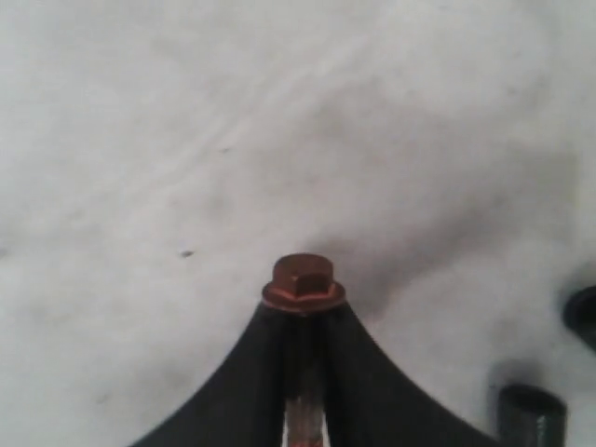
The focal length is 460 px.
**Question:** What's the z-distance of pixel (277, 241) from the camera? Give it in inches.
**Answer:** I'd say 6.0 in.

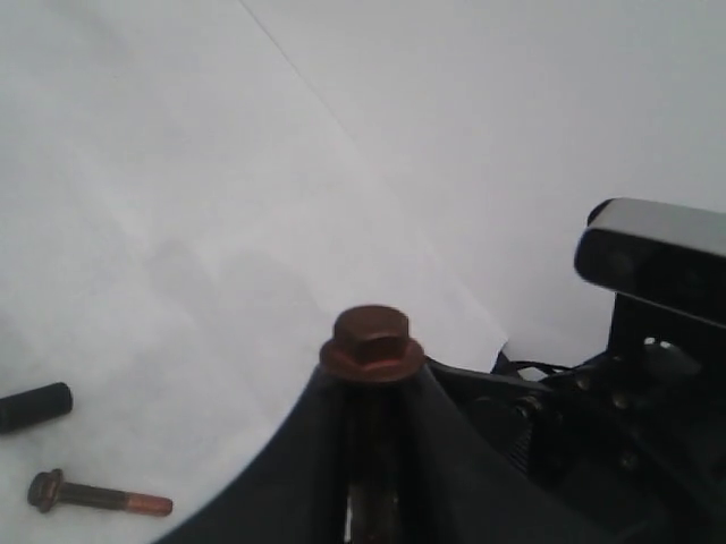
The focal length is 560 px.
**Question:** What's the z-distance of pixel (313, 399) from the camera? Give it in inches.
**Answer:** I'd say 3.8 in.

